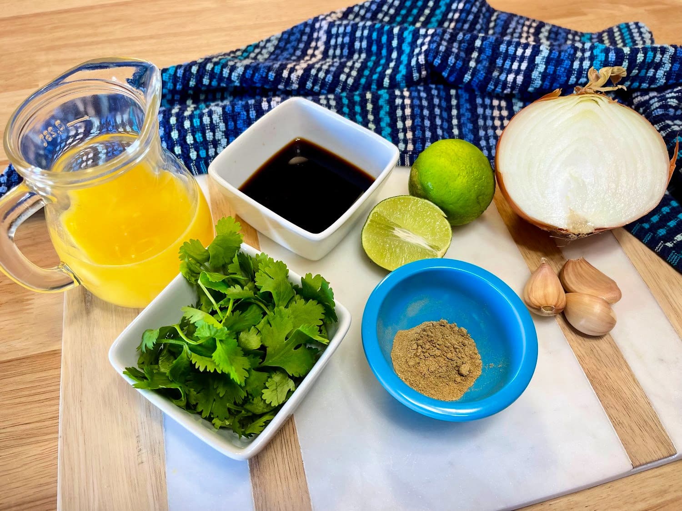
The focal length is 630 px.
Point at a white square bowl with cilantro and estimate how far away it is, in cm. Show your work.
Location: (195, 422)
Edges: (119, 336), (301, 397)
Apparent size = √((301 - 119)² + (397 - 336)²) = 192 px
True size ≈ 8.9 cm
Distance from the camera = focal length · true size / apparent size = 630 · 8.9 / 192 = 29.2 cm
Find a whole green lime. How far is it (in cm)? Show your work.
Location: (453, 179)
Edges: (421, 152), (486, 207)
Apparent size = √((486 - 421)² + (207 - 152)²) = 85 px
True size ≈ 4.8 cm
Distance from the camera = focal length · true size / apparent size = 630 · 4.8 / 85 = 35.6 cm
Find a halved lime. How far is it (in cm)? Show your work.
Location: (405, 231)
Edges: (362, 238), (449, 225)
Apparent size = √((449 - 362)² + (238 - 225)²) = 88 px
True size ≈ 5.0 cm
Distance from the camera = focal length · true size / apparent size = 630 · 5.0 / 88 = 35.8 cm
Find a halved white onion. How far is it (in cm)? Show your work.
Location: (581, 163)
Edges: (495, 158), (672, 169)
Apparent size = √((672 - 495)² + (169 - 158)²) = 177 px
True size ≈ 10.1 cm
Distance from the camera = focal length · true size / apparent size = 630 · 10.1 / 177 = 35.9 cm
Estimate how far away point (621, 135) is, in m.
0.357
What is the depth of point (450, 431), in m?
0.322
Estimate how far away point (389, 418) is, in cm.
32.3
